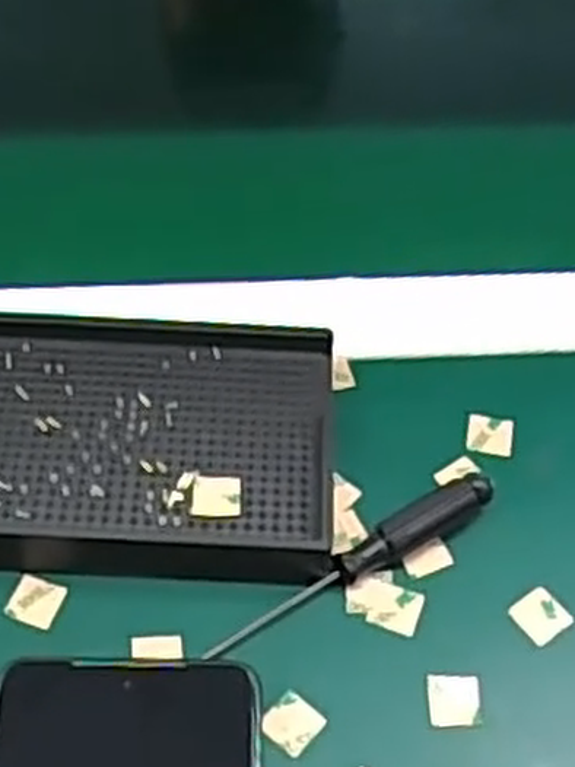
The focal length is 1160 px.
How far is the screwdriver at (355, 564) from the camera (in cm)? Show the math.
Opposite edges: (201, 656), (494, 492)
True size parallel to the image plane ~ 10.8 cm
Size in pixels = sqrt((494 - 201)**2 + (656 - 492)**2) = 336 px
Distance from the camera = focal length * true size / size in pixels = 1160 * 10.8 / 336 = 37.3 cm
